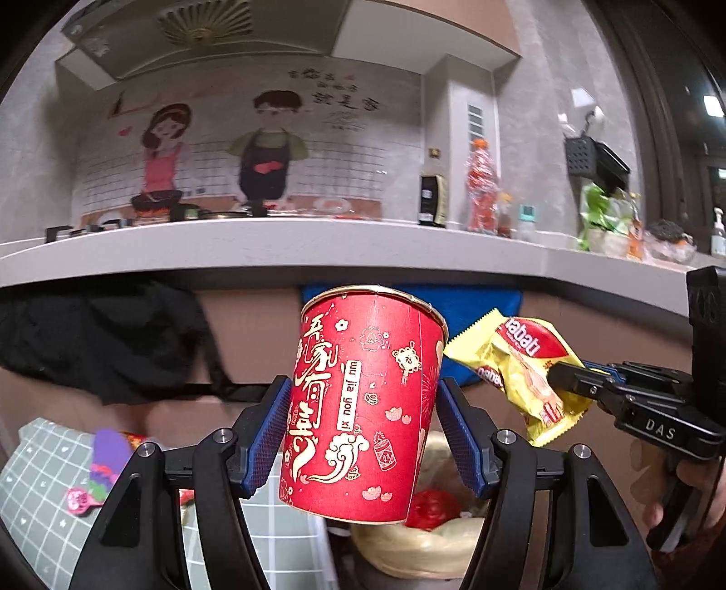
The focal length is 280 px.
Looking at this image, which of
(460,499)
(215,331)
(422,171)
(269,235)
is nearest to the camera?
(269,235)

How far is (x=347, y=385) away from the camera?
0.299ft

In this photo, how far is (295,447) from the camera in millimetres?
88

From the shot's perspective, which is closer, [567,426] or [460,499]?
[567,426]

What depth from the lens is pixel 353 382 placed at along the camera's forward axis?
92 millimetres

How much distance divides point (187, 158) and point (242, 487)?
99.0 centimetres

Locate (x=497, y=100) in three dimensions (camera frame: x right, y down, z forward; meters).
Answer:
(0.469, -0.726, 0.702)

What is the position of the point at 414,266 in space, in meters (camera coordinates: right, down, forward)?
(0.063, -0.049, 0.341)

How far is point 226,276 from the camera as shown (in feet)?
0.997

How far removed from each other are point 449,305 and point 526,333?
0.694 ft

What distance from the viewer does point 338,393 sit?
9.0 centimetres

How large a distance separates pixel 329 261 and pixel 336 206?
0.623 metres

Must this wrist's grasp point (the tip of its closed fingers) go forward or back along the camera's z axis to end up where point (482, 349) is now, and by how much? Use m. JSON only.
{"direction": "forward", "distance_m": 0.053}

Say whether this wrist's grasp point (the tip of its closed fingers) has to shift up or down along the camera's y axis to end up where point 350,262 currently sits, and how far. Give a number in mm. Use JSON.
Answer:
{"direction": "up", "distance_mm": 85}

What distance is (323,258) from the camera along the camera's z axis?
308 mm

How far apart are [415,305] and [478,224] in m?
0.631

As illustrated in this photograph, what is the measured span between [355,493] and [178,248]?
30.2 centimetres

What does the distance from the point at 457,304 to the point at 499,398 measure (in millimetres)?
243

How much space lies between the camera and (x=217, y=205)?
762mm

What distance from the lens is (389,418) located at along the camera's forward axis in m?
0.088

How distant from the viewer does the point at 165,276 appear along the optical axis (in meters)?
0.276

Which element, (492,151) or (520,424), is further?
(492,151)

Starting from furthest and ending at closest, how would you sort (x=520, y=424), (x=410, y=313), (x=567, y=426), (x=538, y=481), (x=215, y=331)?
(x=520, y=424), (x=215, y=331), (x=567, y=426), (x=410, y=313), (x=538, y=481)

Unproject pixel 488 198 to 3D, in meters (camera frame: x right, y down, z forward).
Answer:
(0.316, -0.272, 0.622)

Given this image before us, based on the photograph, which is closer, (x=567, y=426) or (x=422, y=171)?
(x=567, y=426)

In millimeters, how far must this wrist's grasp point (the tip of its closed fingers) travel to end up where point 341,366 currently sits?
39

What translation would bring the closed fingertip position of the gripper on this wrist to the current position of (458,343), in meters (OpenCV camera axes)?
(0.069, -0.007, 0.064)
